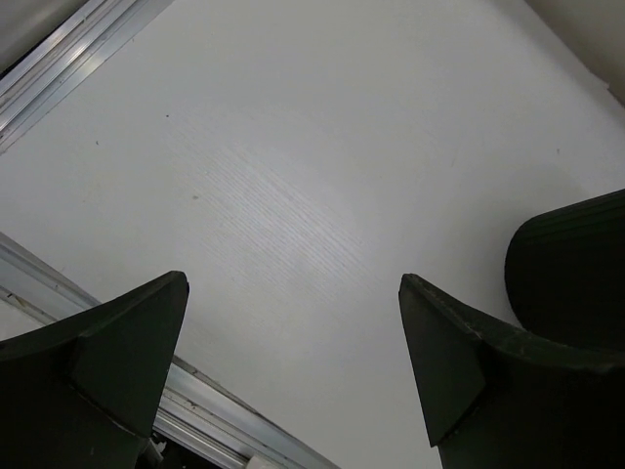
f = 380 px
greater camera distance (the spot at <500, 234>, the spot at <446, 452>): the spot at <500, 234>
depth of the spot at <573, 75>: 59cm
the spot at <510, 175>/the spot at <371, 310> farther from lens: the spot at <510, 175>
camera-to-spot at <24, 91> distance: 35cm
Distance (the spot at <500, 234>, the spot at <573, 75>): 31cm
distance from the spot at <446, 452> to the spot at <283, 237>: 32cm
